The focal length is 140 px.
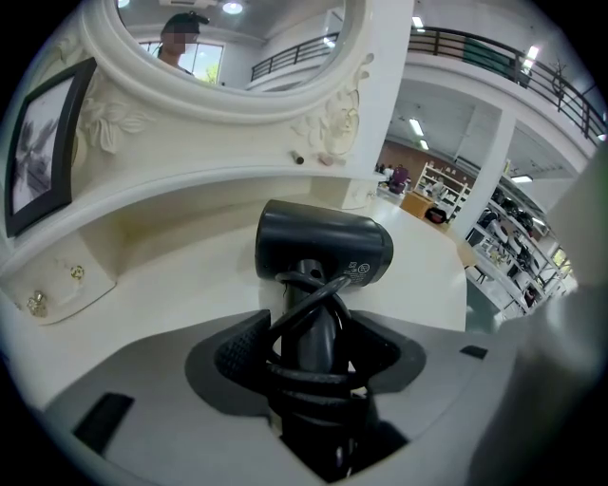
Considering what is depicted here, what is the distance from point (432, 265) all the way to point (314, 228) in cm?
27.2

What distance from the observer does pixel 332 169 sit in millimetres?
220

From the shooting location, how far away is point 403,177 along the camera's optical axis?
2043mm

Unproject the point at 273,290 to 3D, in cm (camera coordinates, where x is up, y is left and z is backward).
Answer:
(-4.9, 3.1, -13.5)

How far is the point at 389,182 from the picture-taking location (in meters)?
2.21

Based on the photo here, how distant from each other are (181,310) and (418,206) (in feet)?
2.82

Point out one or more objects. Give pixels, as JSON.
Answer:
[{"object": "black cord", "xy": [307, 375]}]

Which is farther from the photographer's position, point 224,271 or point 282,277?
point 224,271

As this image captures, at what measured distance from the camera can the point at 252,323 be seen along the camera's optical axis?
0.260ft

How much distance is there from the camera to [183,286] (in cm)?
11.3

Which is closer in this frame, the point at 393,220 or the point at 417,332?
the point at 417,332

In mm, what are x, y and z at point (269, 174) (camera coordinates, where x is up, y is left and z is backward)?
(76, 40, -150)

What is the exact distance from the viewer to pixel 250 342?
7.3 centimetres

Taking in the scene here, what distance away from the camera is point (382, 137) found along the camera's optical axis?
51.5cm

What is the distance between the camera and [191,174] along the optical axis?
95 millimetres

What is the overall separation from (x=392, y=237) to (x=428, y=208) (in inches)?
25.38

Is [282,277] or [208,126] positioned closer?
[282,277]

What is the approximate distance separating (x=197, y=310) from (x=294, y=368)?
94mm
